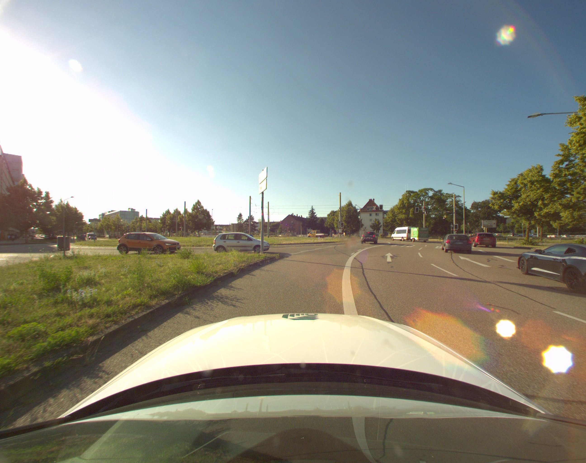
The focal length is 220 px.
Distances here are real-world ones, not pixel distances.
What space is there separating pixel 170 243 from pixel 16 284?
10366 millimetres

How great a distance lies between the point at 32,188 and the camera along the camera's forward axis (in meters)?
44.6

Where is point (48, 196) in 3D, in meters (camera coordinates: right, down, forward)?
(-52.06, -7.00, 45.93)

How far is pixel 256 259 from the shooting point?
1025 centimetres

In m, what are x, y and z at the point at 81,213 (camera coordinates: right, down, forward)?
(-74.18, -5.53, 75.36)

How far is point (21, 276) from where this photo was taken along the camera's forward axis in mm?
5838

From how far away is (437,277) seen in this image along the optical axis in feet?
24.9

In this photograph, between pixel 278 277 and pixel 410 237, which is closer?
pixel 278 277

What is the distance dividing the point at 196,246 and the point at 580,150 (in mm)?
26863

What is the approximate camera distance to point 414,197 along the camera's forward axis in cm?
5776

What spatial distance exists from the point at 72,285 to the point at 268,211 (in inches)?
1900

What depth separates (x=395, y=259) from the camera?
12.4 metres

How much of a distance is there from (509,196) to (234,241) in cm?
3329

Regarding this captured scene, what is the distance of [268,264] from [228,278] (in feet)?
10.8

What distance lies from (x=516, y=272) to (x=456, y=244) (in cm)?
768

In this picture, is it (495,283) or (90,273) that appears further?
(495,283)

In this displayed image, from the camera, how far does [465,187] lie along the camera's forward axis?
38.1m

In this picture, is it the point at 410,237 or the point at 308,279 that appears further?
the point at 410,237

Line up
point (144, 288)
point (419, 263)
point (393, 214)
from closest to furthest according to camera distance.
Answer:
1. point (144, 288)
2. point (419, 263)
3. point (393, 214)

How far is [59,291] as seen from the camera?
452 cm

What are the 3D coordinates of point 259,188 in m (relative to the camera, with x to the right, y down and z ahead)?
(-2.29, -2.54, 13.45)

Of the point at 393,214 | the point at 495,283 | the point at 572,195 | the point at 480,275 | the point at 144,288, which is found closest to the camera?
the point at 144,288

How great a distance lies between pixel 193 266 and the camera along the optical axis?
277 inches
